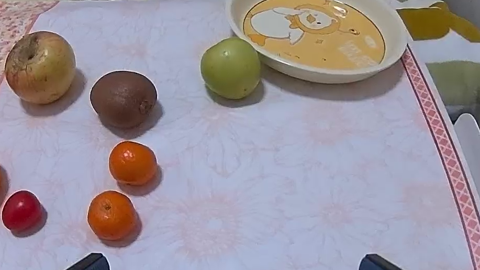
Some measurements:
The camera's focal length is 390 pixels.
Query: Along the camera's left-right direction, which way would the green apple at <230, 66> have to move to get closer to the large yellowish apple at <41, 61>: right or left?
Result: Left.
Query: After swapping the green apple at <230, 66> with the large yellowish apple at <41, 61>, is the large yellowish apple at <41, 61> on the right or left side of the green apple at <230, 66>, as seen by the camera?
Result: Right.
Query: Before grasping, the arm should get the glossy glazed plate at <320, 28> into the image centre. Should the camera yaw right or left?
Result: Right.
